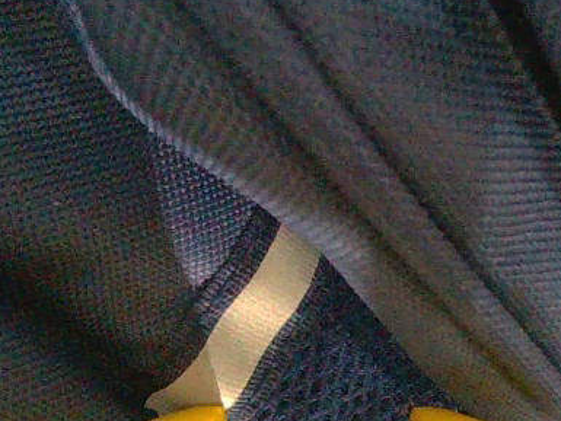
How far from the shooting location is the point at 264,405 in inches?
3.54

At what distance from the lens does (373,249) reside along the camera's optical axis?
7.6 centimetres

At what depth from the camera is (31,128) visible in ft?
0.224

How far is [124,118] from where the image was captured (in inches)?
2.92

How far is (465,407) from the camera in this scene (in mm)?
89

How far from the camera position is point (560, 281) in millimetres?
79

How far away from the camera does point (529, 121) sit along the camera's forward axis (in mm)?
72

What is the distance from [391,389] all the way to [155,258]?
0.156 ft

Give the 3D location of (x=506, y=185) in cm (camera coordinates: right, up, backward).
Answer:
(2.9, 0.3, -7.3)

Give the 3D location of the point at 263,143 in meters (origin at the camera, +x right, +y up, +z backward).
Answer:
(-0.002, 0.008, -0.068)

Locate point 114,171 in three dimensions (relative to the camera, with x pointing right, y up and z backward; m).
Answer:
(-0.021, 0.005, -0.074)

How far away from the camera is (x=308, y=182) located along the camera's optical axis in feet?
0.231

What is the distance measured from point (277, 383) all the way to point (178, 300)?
2.3cm

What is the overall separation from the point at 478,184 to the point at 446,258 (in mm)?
11

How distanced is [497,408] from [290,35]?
64mm

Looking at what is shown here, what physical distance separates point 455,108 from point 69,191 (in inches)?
1.88

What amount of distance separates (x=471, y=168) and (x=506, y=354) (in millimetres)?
29

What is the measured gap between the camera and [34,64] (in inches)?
2.66
